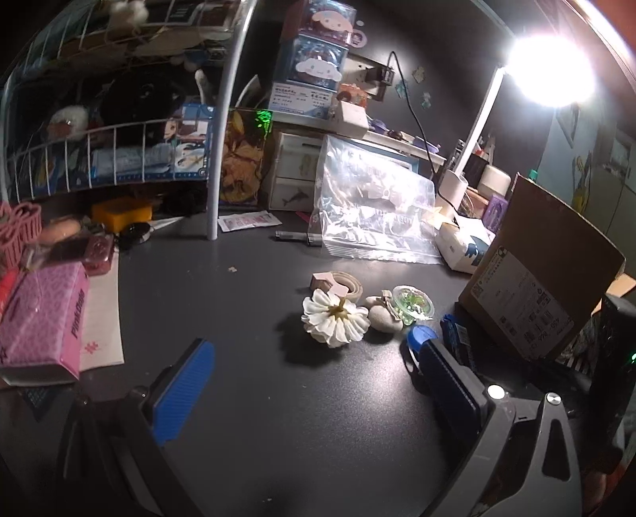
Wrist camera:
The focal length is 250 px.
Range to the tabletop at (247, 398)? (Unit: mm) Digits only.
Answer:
138
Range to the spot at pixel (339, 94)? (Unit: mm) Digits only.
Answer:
342
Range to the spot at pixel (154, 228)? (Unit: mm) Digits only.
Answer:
264
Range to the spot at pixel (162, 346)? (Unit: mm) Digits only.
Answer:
149
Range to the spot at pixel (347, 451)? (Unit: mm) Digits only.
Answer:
120
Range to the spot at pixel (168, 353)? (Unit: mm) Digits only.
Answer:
145
